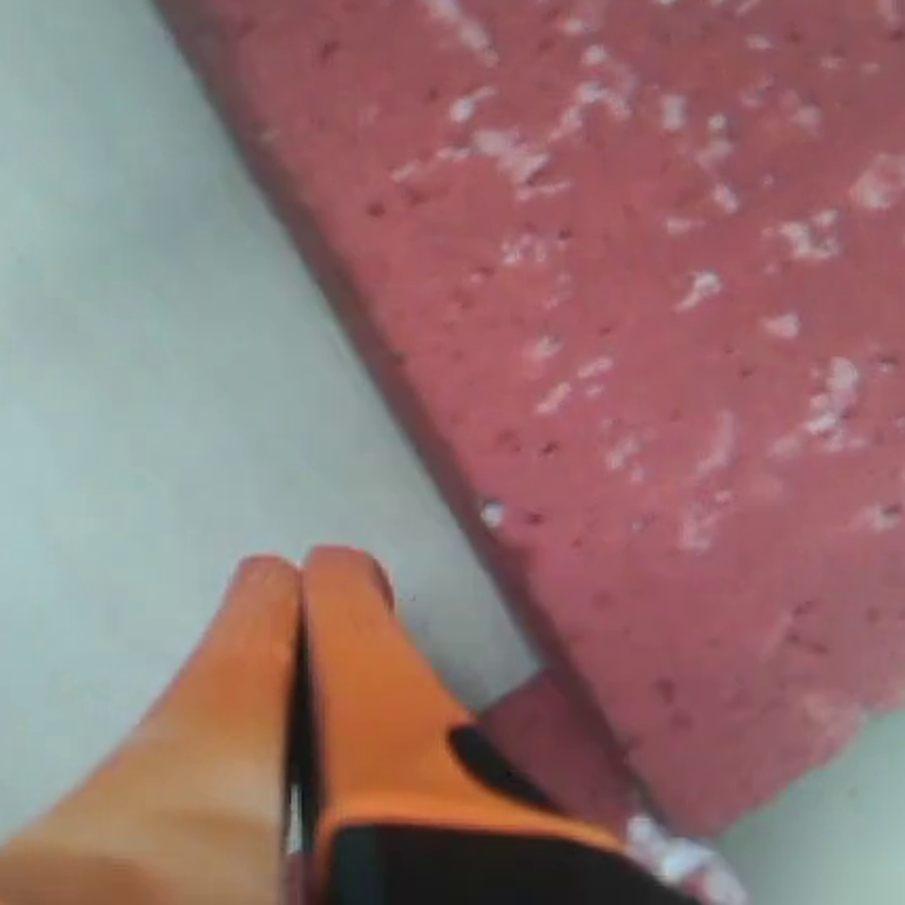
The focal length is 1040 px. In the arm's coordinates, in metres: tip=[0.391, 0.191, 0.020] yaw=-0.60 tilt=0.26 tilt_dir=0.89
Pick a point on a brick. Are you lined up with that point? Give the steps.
Brick: pixel (650, 252)
Where the gripper would land: (299, 544)
Offset right in the picture ≈ 0.034 m
Offset up in the picture ≈ 0.045 m
Picture right, in the arm's axes = (cos(yaw), sin(yaw)) = (cos(-0.60), sin(-0.60)) = (0.825, -0.565)
Picture up, in the arm's axes = (-sin(yaw), cos(yaw)) = (0.565, 0.825)
Move = offset right × picture right + offset up × picture up = 0.034 × (0.825, -0.565) + 0.045 × (0.565, 0.825) = (0.053, 0.018) m
New position = tip + move = (0.391, 0.191) + (0.053, 0.018) = (0.444, 0.209) m
Distance to move = √(0.053² + 0.018²) = 0.056 m
Lined up (within 0.02 m)? 0.056 ≥ 0.02, so no
